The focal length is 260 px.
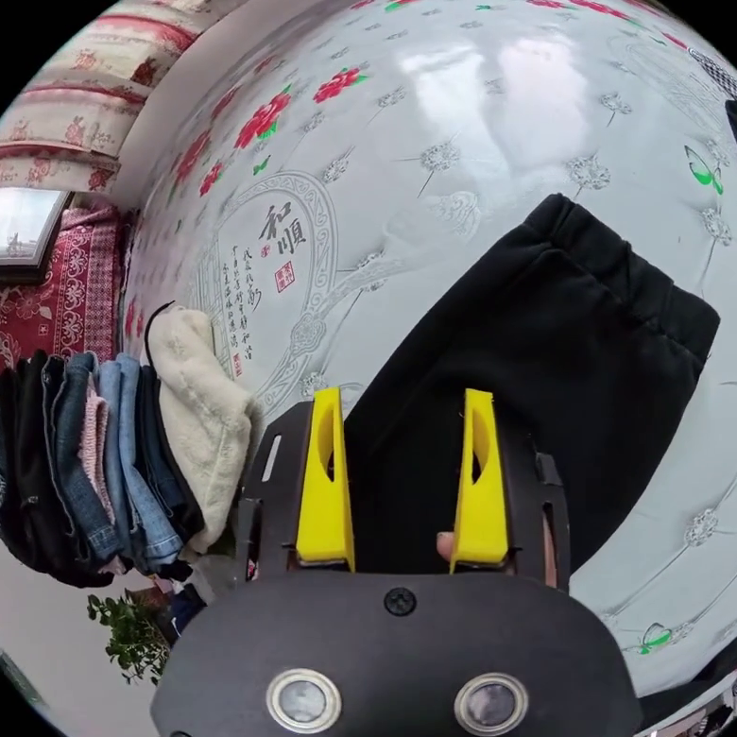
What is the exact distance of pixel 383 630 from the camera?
0.114 ft

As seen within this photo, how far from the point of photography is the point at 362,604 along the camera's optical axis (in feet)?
0.130

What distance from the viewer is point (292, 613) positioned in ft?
0.126

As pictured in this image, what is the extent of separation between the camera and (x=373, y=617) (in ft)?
0.122

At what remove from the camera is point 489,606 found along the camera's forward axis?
3.6 centimetres

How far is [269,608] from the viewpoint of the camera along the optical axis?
0.127 feet

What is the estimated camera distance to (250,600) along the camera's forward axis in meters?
0.040

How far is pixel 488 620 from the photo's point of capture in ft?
0.109

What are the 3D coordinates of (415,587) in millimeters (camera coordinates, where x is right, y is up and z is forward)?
(9, -44, 42)

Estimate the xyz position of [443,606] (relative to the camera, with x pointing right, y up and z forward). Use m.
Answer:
(0.014, -0.046, 0.038)

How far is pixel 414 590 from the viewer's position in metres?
0.042
